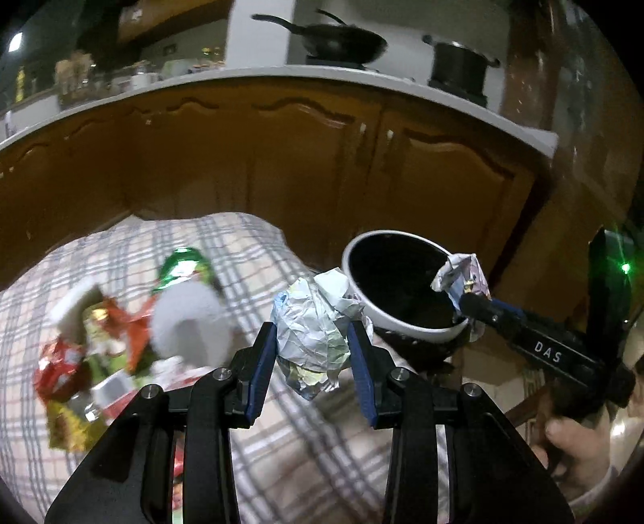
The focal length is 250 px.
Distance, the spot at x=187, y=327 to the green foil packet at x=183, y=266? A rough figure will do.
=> Approx. 11 cm
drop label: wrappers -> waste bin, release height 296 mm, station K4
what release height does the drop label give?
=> 296 mm
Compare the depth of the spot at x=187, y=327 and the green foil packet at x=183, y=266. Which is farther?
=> The green foil packet
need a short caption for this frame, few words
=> Robot grippers clearing up kitchen litter
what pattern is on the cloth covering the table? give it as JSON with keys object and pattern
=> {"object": "tablecloth", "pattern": "plaid"}
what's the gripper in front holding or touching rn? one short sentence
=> It has a crumpled, mostly white wrapper between its jaws.
